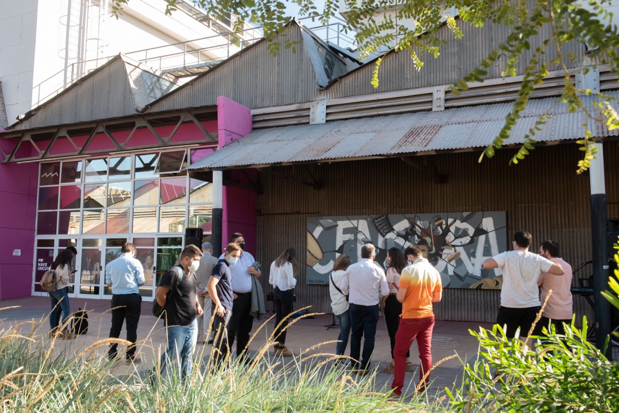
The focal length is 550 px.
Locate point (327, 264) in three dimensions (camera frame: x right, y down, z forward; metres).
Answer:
(0.48, 1.54, 14.34)

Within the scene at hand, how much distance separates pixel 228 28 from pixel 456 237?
66.3 feet

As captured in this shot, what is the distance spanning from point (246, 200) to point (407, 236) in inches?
183

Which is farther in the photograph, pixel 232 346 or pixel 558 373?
pixel 232 346

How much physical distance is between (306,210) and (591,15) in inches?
512

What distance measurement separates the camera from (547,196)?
1224 cm

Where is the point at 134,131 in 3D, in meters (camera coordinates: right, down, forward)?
(-5.07, -2.16, 15.75)

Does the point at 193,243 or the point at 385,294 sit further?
the point at 193,243

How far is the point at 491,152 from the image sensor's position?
252 cm

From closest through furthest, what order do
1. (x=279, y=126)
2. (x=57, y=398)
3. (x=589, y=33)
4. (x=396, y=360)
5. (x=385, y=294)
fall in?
(x=589, y=33), (x=57, y=398), (x=396, y=360), (x=385, y=294), (x=279, y=126)

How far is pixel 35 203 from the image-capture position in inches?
746

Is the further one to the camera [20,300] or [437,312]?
[20,300]

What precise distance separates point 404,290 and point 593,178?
187 inches

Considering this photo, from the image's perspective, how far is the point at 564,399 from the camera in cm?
251

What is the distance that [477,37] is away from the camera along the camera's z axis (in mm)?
12875

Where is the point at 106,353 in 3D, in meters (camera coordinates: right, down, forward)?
(-1.59, 1.15, 4.27)

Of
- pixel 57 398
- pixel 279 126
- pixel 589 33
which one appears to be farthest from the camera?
pixel 279 126

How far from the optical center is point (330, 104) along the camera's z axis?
14.4m

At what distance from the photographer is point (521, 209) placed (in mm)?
12477

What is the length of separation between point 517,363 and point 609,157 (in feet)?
34.6

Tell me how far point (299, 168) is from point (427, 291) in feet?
30.3

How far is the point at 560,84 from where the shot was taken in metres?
12.1

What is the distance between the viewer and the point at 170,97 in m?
16.6
